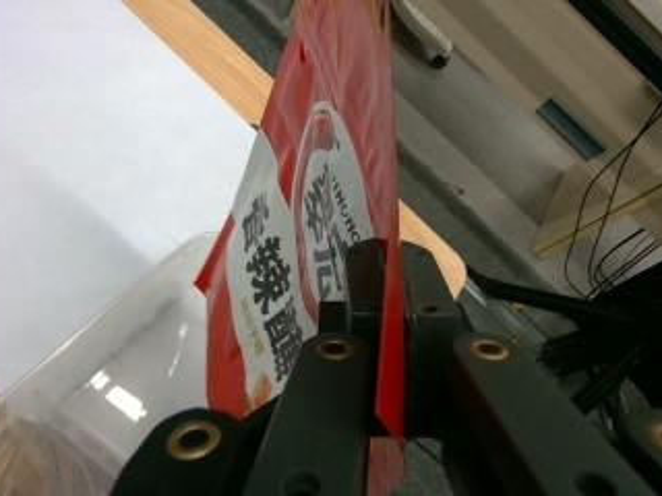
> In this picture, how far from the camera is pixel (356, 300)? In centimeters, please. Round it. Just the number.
8
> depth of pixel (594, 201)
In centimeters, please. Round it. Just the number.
130
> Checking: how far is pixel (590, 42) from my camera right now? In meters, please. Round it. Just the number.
1.09
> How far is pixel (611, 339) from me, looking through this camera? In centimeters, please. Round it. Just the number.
109
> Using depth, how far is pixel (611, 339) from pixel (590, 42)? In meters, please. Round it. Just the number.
0.74
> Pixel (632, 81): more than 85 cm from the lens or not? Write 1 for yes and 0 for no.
1
